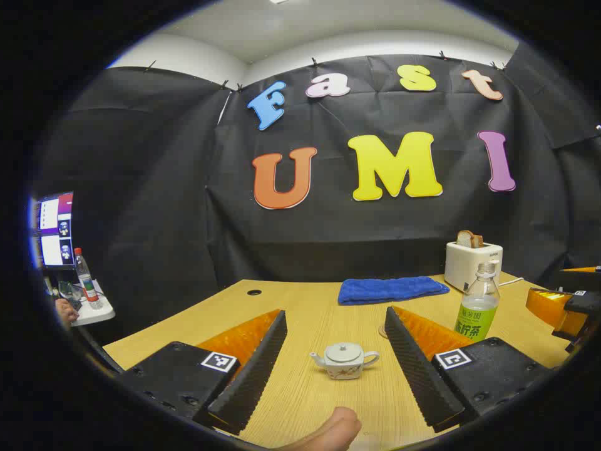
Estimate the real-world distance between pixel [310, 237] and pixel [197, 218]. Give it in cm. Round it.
55

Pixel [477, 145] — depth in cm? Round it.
48

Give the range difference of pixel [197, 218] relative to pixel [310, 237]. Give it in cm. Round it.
12

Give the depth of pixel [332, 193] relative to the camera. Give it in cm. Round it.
73

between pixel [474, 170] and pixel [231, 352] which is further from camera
pixel [474, 170]

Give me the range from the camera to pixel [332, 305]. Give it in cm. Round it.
51

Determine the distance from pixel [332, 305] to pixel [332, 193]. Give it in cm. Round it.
44

